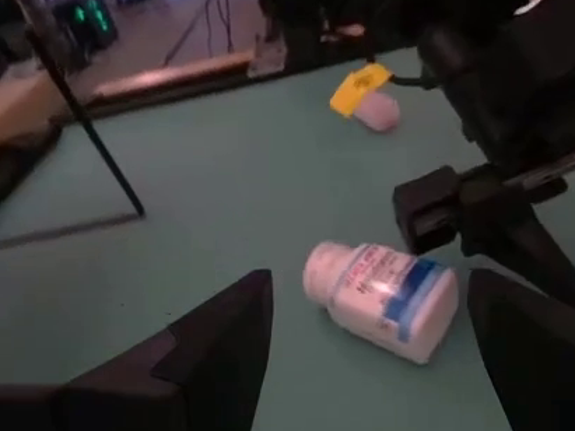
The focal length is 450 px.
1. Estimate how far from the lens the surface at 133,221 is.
About 0.435m.
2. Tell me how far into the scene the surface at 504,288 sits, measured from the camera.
About 0.088m.
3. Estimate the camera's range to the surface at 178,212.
About 0.427m.
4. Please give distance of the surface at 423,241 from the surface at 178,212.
About 0.250m.
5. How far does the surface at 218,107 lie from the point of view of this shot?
About 0.590m.
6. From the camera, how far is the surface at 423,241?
About 0.251m.
